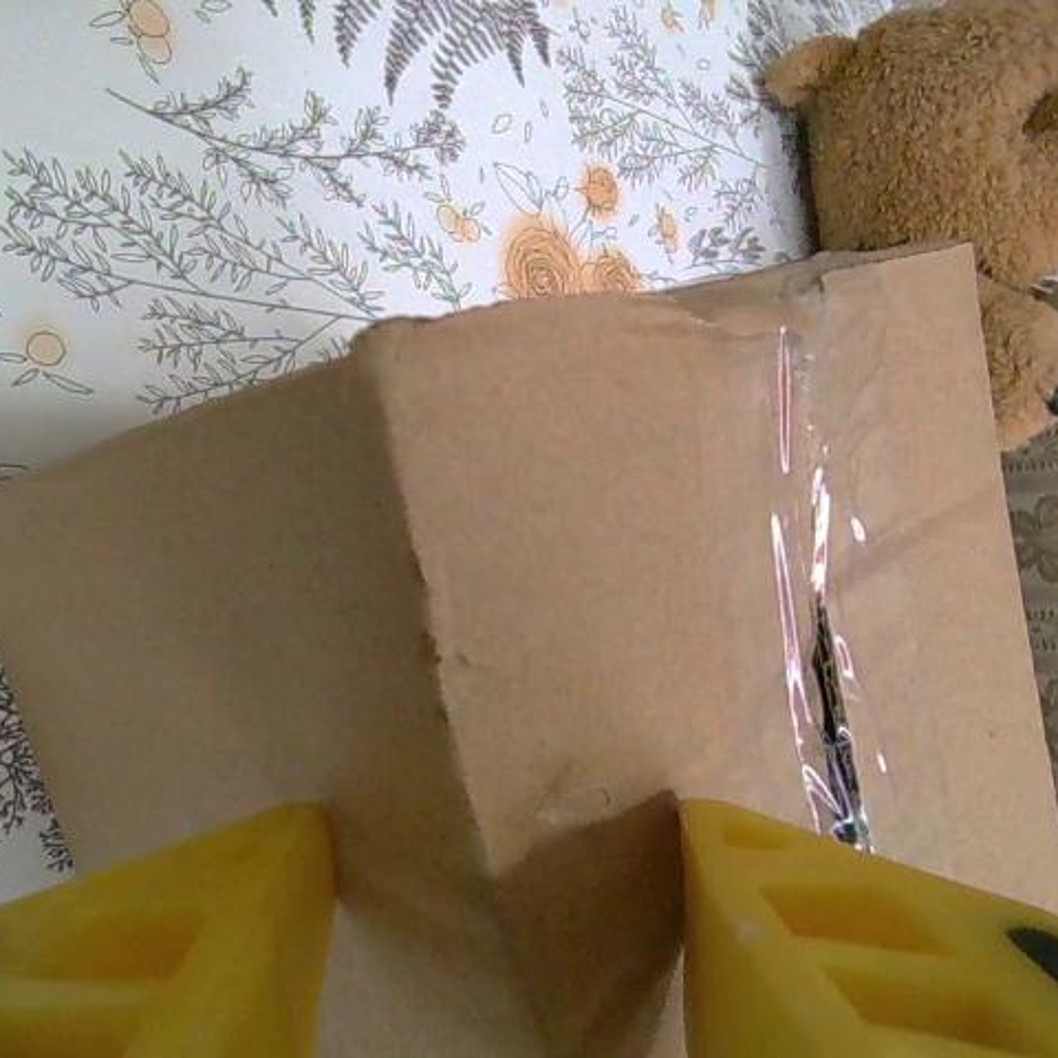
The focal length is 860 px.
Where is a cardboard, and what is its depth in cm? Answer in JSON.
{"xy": [441, 585], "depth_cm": 7.4}
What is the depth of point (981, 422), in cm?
15.2
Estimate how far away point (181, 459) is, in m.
0.099
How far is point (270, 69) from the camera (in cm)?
24.7
